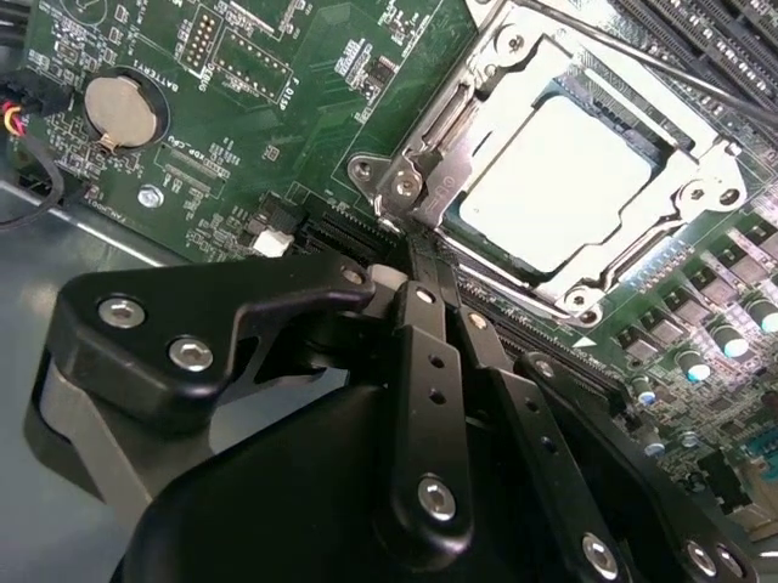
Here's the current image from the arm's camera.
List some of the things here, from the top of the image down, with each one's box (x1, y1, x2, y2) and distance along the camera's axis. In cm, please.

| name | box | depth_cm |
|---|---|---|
| green motherboard | [26, 0, 778, 477] | 13.5 |
| black connector plug | [0, 69, 73, 117] | 12.8 |
| silver screw | [354, 162, 372, 181] | 14.6 |
| silver screw | [137, 185, 164, 209] | 15.3 |
| silver screw | [98, 298, 146, 329] | 7.0 |
| cylindrical capacitor | [746, 299, 778, 333] | 15.7 |
| cylindrical capacitor | [711, 324, 749, 358] | 16.2 |
| silver screw | [169, 338, 214, 373] | 6.9 |
| cylindrical capacitor | [676, 350, 712, 383] | 17.1 |
| cylindrical capacitor | [631, 377, 656, 406] | 17.9 |
| cylindrical capacitor | [636, 424, 665, 457] | 19.8 |
| silver screw | [680, 431, 700, 448] | 19.9 |
| silver screw | [417, 477, 456, 522] | 6.3 |
| silver screw | [582, 533, 619, 581] | 6.5 |
| silver screw | [686, 540, 717, 577] | 7.7 |
| silver screw | [717, 545, 745, 578] | 7.9 |

